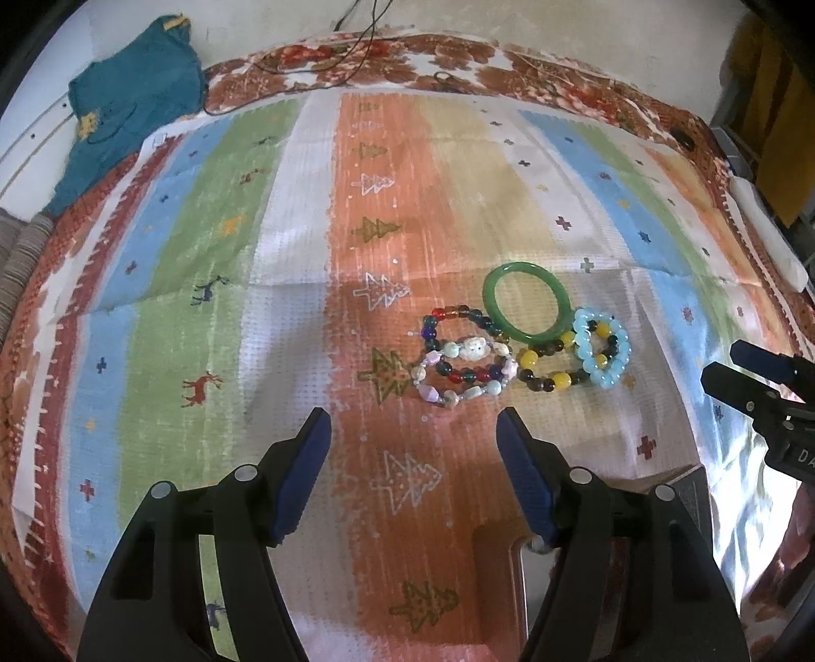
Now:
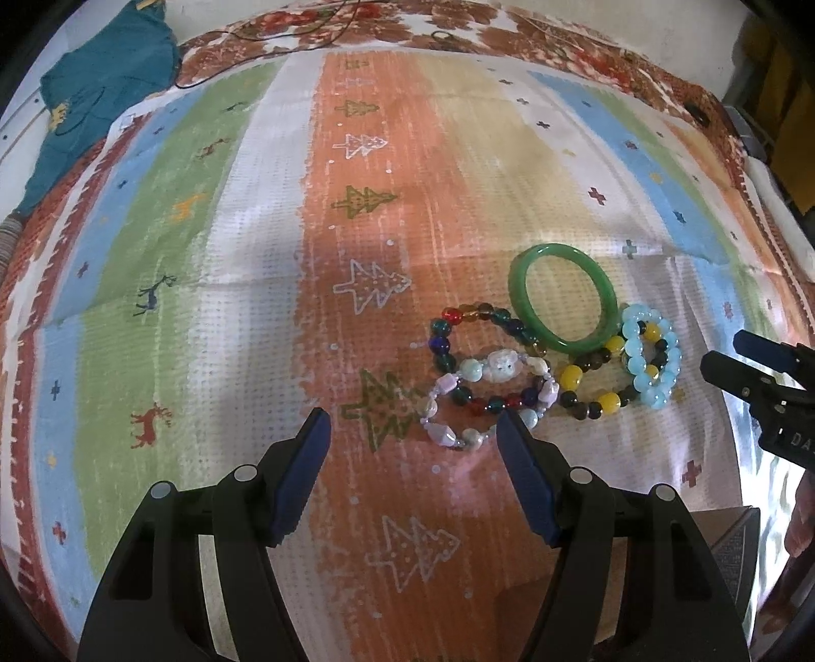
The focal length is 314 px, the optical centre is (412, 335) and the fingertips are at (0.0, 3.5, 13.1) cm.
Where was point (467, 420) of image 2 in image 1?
[448, 385]
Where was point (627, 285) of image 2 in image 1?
[582, 293]
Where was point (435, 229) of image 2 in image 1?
[428, 252]
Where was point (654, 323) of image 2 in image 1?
[606, 322]
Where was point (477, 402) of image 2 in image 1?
[455, 373]
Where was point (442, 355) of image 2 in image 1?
[431, 340]
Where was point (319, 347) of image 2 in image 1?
[343, 331]
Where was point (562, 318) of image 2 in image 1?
[523, 317]
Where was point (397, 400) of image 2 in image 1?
[397, 370]
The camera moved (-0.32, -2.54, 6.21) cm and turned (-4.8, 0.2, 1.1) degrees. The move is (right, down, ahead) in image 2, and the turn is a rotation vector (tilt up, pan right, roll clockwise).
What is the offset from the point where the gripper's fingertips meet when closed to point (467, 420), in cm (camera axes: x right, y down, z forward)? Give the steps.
Same point in image 1: (448, 385)
Lens distortion: small
Corrected for the turn = (448, 385) rotated by (4.8, -0.2, -1.1) degrees = (447, 358)
Shift in y = 358 - 420 = -62 px
Pixels from centre = 358 - 335 = 23 px
Depth = (focal length * move down - pixels from centre * move ahead) / shift = (314 * (-2.54) - 23 * 6.21) / (-62) = (-797.56 - 142.83) / (-62) = -940.39 / (-62) = 15.2 cm
Right of the camera = (x - centre x) * depth / focal length = (467 - 412) * 15.2 / 314 = 2.7 cm
Down from the camera = (y - centre y) * depth / focal length = (420 - 335) * 15.2 / 314 = 4.1 cm
Offset = (right, down, depth) - fingertips = (2.7, 4.1, 15.2) - (0.0, 3.5, 13.1) = (2.7, 0.6, 2.1) cm
Between the fingers? no
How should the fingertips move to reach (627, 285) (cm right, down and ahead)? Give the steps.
Same point in image 1: (582, 293)
Lens distortion: too large to triangulate
Depth ≈ 18.2 cm
Right of the camera ≈ 15.2 cm
Down from the camera ≈ -3.5 cm
Offset = (right, down, depth) - fingertips = (15.2, -3.5, 18.2) - (0.0, 3.5, 13.1) = (15.2, -7.0, 5.1) cm
Between the fingers? no
